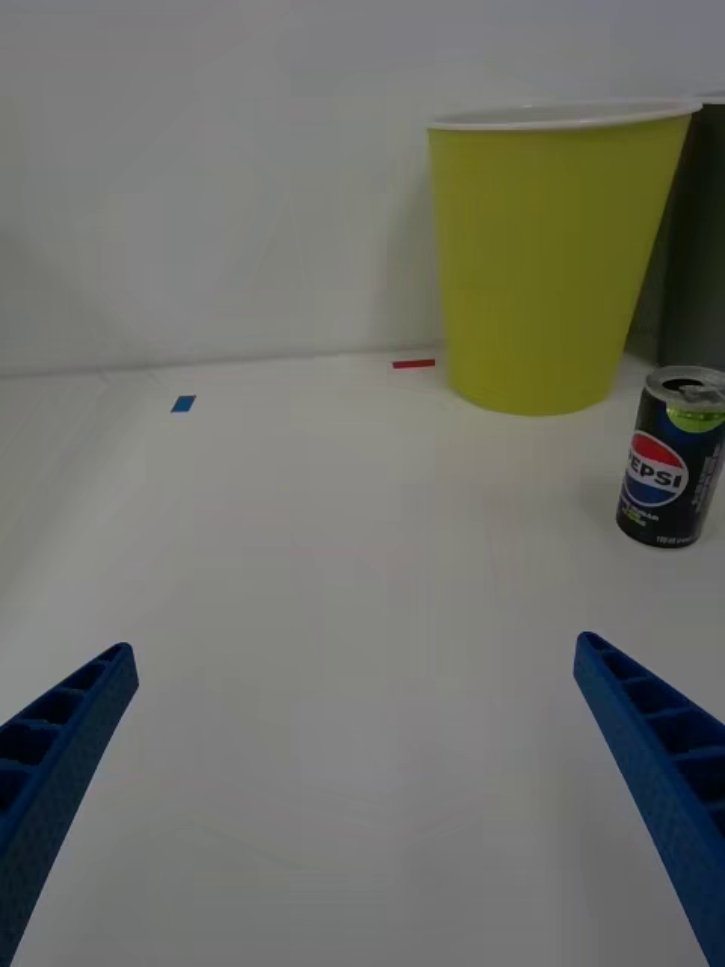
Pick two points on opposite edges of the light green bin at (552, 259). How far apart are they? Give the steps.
Actual size ≈ 27.8 cm
Edge pixels: (563, 107), (580, 410)
Size in the image = sqrt((580 - 563)^2 + (410 - 107)^2) = 303 px
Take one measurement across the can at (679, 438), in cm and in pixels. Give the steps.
Actual size ≈ 11.4 cm
Edge pixels: (657, 547), (695, 365)
Size in the image = sqrt((695 - 657)^2 + (547 - 365)^2) = 186 px
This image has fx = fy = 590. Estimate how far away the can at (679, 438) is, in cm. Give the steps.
Depth = focal length * actual size / size in the image = 590 * 11.4 / 186 = 36.2 cm
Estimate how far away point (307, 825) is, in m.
0.250
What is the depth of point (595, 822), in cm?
24.1
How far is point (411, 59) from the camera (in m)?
0.525
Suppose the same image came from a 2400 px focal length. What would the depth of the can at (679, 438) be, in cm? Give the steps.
Depth = focal length * actual size / size in the image = 2400 * 11.4 / 186 = 147.1 cm
